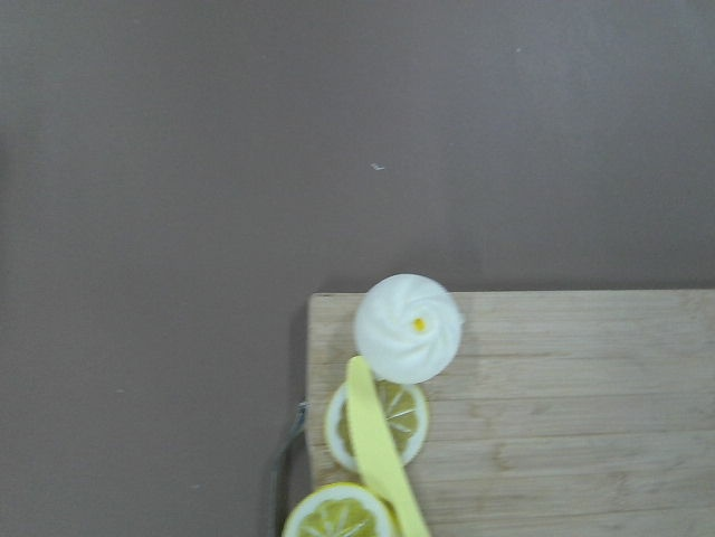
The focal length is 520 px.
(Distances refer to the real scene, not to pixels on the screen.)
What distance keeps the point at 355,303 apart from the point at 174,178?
133 millimetres

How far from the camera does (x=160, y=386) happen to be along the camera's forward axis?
294 mm

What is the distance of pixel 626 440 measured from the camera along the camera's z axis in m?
0.318

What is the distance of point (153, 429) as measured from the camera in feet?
0.953

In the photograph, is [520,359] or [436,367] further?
[520,359]

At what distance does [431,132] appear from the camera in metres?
0.340

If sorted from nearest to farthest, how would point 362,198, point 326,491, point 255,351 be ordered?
point 326,491 → point 255,351 → point 362,198

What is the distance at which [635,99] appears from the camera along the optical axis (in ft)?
1.197

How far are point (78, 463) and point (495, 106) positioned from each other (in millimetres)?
333

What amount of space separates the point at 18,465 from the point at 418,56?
1.119 ft

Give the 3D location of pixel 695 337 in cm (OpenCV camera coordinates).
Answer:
(21.8, 4.2, 33.5)

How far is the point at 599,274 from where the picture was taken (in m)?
0.343

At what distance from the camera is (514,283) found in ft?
1.091

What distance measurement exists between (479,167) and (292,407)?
19.3 cm

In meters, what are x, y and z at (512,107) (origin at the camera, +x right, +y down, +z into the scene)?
(0.104, -0.110, 0.351)

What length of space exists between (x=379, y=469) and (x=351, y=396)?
0.134 feet

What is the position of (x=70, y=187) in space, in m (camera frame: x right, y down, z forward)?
(-0.168, -0.049, 0.305)

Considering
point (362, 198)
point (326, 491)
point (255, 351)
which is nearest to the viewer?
point (326, 491)

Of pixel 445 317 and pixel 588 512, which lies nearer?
pixel 445 317

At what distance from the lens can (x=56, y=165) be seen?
30.6cm

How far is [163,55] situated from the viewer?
324 mm

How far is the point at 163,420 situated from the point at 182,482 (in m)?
0.036

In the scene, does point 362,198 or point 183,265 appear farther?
point 362,198
